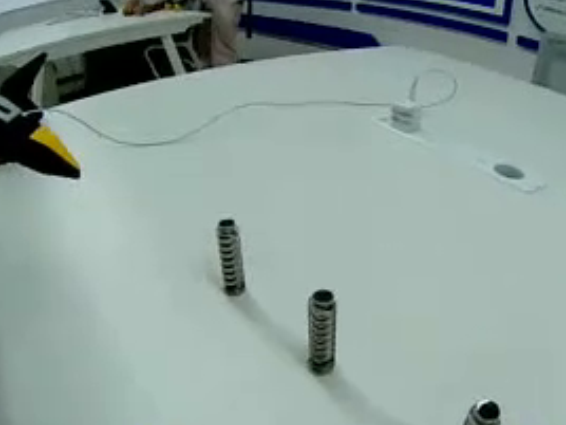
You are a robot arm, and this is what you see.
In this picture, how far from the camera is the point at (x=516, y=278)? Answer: around 32.4 cm
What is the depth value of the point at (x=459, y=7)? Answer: around 220.1 cm
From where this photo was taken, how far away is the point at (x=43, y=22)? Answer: around 362.9 cm
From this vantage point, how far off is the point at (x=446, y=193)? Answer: around 44.6 cm
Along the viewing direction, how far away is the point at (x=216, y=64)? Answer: around 266.8 cm
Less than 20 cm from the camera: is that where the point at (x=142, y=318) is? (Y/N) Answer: N
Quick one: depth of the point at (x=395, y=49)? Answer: around 118.6 cm
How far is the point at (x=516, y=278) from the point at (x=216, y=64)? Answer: around 261.3 cm
